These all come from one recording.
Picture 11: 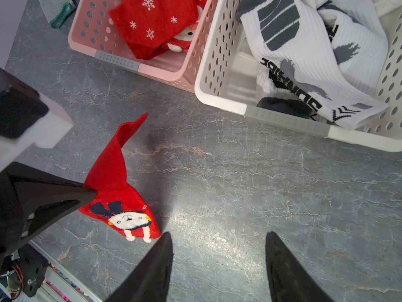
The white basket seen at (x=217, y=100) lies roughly 13.4 cm from the fingertips.
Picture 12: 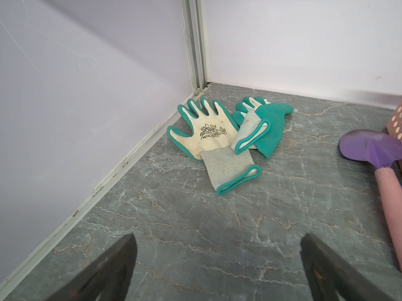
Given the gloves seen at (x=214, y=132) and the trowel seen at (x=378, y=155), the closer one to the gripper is the gloves.
